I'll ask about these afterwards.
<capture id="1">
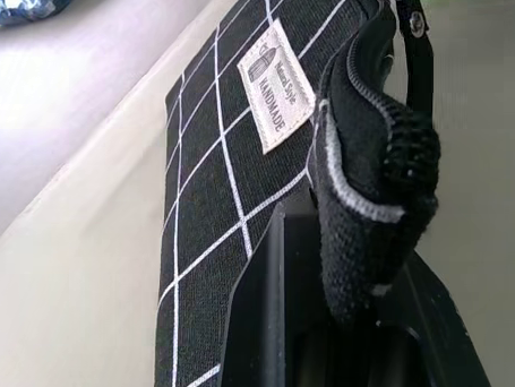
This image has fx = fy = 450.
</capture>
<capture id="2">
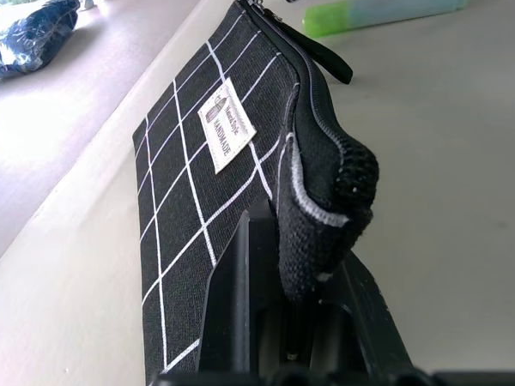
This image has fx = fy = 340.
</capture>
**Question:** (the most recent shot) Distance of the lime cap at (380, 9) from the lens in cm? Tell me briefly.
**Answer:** The depth is 24.4 centimetres.

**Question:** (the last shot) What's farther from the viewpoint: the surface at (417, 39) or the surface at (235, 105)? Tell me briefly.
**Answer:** It's the surface at (417, 39).

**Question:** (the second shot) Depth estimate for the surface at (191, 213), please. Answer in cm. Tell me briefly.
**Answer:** Somewhere near 15.0 centimetres.

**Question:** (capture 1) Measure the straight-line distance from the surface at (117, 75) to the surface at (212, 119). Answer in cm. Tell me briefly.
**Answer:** Roughly 15.5 centimetres in a straight line.

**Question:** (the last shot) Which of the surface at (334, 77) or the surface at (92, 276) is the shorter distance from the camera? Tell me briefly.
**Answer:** The surface at (92, 276).

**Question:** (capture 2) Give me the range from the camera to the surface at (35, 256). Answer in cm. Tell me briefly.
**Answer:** 20.6 centimetres or so.

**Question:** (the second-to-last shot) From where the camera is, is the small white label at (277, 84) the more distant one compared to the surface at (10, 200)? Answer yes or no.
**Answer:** No

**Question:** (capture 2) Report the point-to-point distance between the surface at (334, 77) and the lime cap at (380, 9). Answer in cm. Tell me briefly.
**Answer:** Straight line: 7.5 centimetres.

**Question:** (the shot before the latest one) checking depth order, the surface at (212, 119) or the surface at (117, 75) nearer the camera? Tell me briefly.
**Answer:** The surface at (212, 119) is closer.

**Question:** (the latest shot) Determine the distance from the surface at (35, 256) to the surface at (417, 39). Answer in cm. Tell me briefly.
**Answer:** 28.7 centimetres or so.

